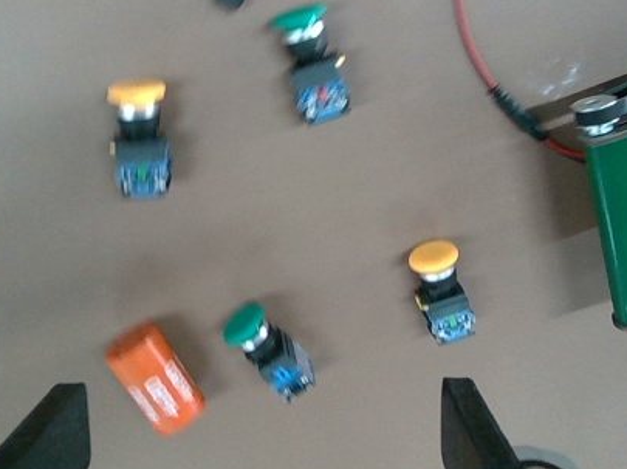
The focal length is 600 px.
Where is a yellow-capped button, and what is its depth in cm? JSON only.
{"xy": [431, 257], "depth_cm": 46.8}
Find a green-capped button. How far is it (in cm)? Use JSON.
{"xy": [245, 322], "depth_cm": 46.6}
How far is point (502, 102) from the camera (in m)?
0.46
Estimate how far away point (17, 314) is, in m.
0.47
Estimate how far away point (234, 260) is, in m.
0.48
